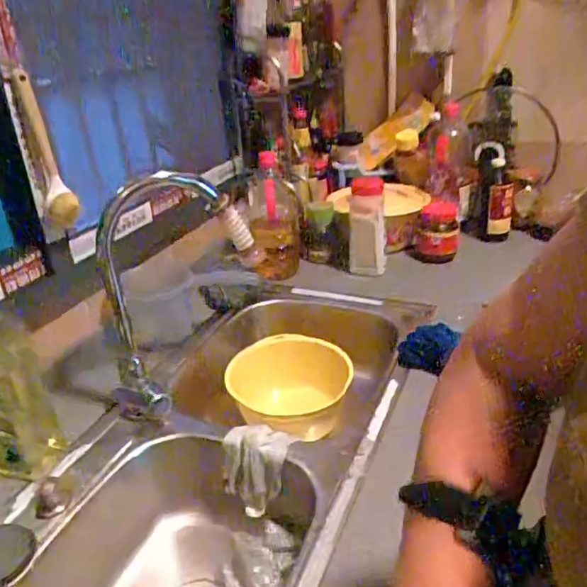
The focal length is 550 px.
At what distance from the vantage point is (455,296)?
3.756 feet

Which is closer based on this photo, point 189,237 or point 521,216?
point 189,237

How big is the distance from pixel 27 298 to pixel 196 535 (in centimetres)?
43.0

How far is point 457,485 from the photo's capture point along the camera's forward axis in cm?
34.0

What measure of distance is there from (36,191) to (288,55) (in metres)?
0.51

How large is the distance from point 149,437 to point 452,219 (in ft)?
2.29

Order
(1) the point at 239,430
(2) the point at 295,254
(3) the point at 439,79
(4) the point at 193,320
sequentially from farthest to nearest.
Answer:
(3) the point at 439,79, (2) the point at 295,254, (4) the point at 193,320, (1) the point at 239,430

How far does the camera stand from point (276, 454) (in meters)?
0.74

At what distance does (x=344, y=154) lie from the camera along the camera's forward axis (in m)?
1.26

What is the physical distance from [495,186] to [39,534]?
100.2 centimetres

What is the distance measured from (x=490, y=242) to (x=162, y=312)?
2.263ft

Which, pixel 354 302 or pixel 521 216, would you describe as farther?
pixel 521 216

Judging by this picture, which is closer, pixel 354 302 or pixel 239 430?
pixel 239 430

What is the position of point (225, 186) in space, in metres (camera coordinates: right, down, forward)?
(-0.142, -0.224, 1.165)

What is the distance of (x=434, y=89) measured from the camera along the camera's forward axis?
1.24m

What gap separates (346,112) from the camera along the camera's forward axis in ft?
3.63

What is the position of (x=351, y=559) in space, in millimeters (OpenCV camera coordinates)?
(62, 281, 586)

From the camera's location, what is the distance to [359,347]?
1103 mm

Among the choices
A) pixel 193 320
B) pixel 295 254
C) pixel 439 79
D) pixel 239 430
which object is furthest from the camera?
pixel 439 79

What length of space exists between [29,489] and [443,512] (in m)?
0.55

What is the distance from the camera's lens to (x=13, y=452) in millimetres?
703

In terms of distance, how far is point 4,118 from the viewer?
2.501ft

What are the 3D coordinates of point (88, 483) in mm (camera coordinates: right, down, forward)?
(-260, 240, 704)
